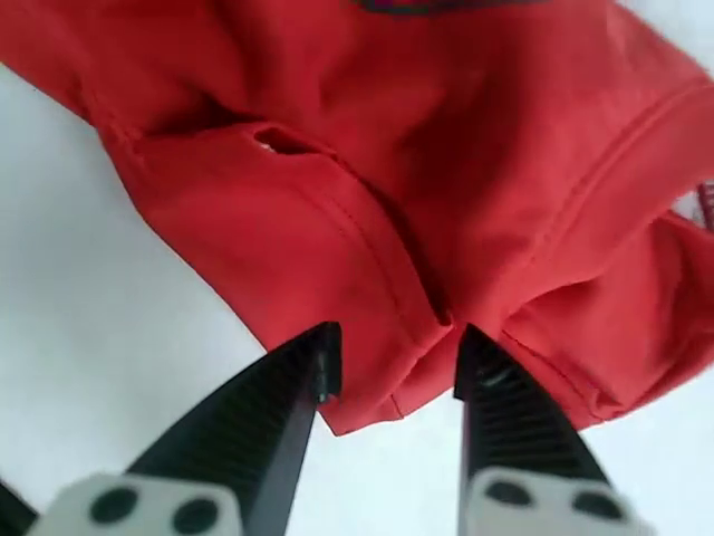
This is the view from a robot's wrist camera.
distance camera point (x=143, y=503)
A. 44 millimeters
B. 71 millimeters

B

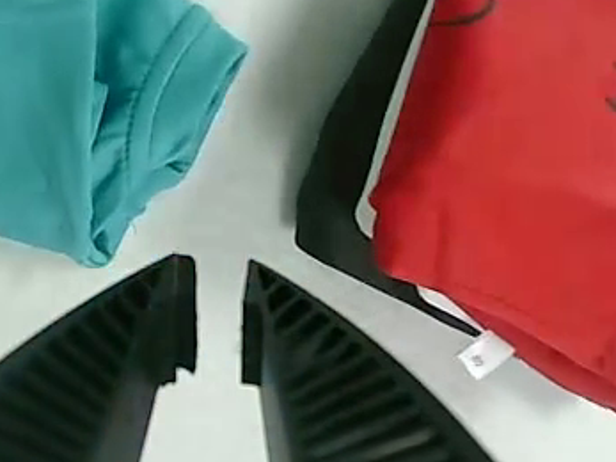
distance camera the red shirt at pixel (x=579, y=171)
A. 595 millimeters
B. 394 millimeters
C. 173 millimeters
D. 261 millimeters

D

